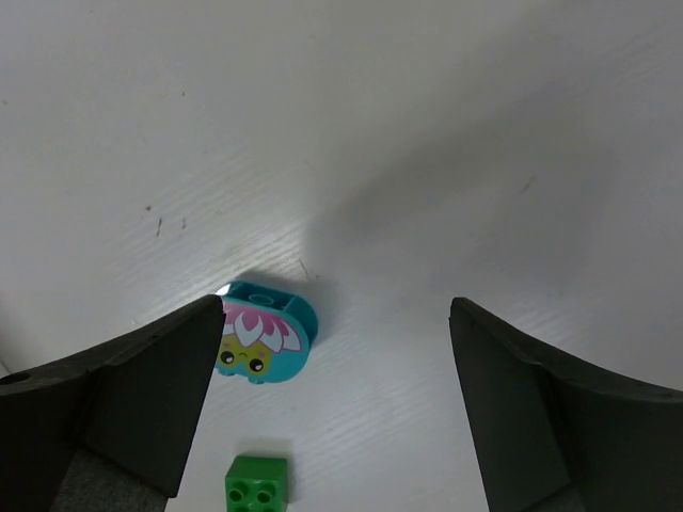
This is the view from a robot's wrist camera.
### Is the small green cube left or right of the robot hand?
Left

